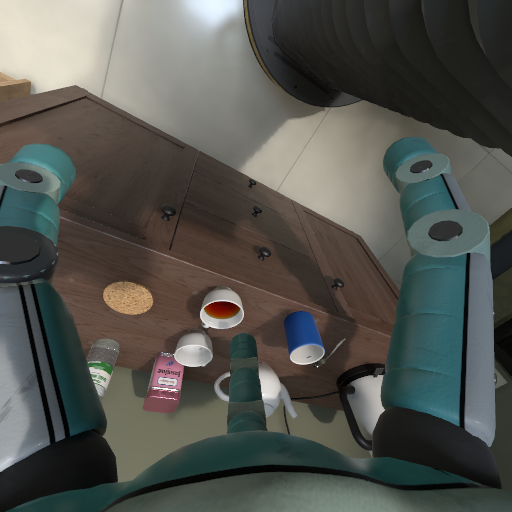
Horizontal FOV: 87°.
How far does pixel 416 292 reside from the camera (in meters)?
0.06

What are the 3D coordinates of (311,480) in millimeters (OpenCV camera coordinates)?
(5, 21, 25)

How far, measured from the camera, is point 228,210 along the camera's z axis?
0.83 meters

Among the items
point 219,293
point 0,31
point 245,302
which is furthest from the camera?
point 0,31

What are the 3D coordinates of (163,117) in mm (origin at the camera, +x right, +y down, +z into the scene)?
(-373, -558, 1080)

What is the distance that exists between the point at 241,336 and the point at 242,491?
0.16m

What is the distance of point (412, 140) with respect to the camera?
0.343ft

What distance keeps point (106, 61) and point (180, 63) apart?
260 millimetres

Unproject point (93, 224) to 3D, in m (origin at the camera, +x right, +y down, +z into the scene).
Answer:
(-0.289, -0.056, 0.476)

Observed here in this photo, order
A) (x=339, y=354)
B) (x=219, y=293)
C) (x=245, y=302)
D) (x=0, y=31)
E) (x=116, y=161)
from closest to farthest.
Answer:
1. (x=219, y=293)
2. (x=245, y=302)
3. (x=116, y=161)
4. (x=339, y=354)
5. (x=0, y=31)

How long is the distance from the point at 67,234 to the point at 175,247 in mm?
188

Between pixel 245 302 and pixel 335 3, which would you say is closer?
pixel 335 3

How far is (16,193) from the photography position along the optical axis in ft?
0.25

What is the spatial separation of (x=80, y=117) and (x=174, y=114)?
1.241 ft

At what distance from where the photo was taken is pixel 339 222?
57.23 inches

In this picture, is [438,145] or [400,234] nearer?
[438,145]

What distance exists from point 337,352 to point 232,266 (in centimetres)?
41.1

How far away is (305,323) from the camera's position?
2.007ft

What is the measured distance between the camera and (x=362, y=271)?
1067 millimetres

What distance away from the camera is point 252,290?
0.59m

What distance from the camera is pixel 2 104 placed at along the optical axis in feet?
2.04

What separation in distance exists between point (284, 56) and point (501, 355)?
1658 mm

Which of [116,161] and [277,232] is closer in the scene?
[116,161]
